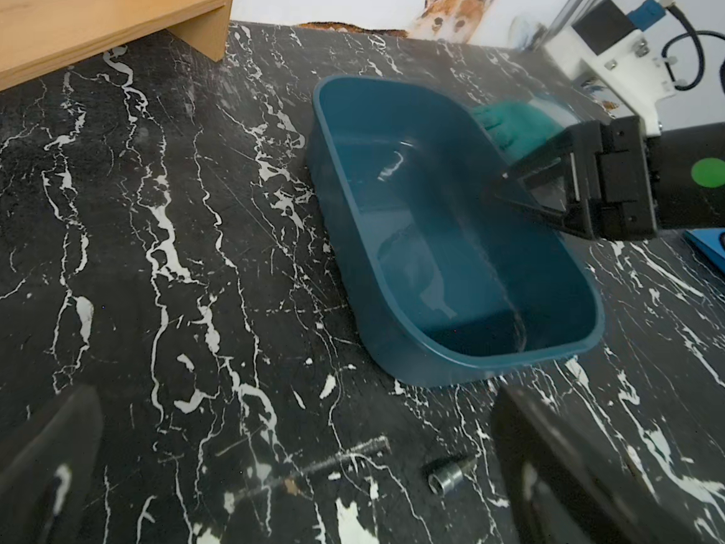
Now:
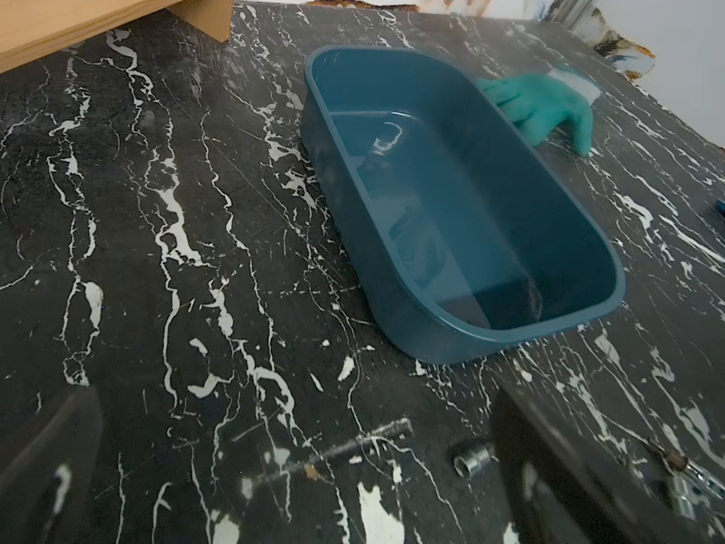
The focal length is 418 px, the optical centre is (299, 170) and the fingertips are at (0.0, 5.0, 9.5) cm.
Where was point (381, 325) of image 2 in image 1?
[366, 345]
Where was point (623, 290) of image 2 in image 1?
[602, 325]
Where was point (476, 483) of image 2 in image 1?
[449, 500]
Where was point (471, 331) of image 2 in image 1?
[450, 356]
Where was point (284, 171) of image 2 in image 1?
[273, 191]
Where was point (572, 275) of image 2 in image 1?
[556, 309]
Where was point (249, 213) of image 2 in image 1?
[238, 232]
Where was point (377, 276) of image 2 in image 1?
[365, 298]
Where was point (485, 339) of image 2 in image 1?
[464, 365]
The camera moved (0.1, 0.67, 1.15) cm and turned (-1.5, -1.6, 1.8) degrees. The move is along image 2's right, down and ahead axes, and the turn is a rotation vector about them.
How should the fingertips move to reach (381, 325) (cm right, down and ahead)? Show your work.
In image 1: (366, 345)
Lens distortion: small
With the camera's turn undone = (366, 345) rotated by (1.5, 1.6, -1.8) degrees = (383, 331)
Shift in y = 331 − 325 = 6 px, too small to triangulate
Estimated depth ≈ 25.5 cm
Right of the camera ≈ 5.1 cm
Down from the camera ≈ 8.9 cm
From the fingertips = (right, down, depth) − fingertips = (5.1, 8.9, 25.5) − (0.0, 5.0, 9.5) = (5.1, 3.9, 16.0) cm
Is that point where the fingertips would close? no
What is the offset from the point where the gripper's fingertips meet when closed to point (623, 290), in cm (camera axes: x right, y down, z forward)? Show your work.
In image 1: (602, 325)
Lens distortion: small, but non-square pixels can throw off triangulation
Estimated depth ≈ 24.4 cm
Right of the camera ≈ 19.0 cm
Down from the camera ≈ 6.6 cm
From the fingertips = (right, down, depth) − fingertips = (19.0, 6.6, 24.4) − (0.0, 5.0, 9.5) = (19.0, 1.6, 14.9) cm
Is that point where the fingertips would close? no
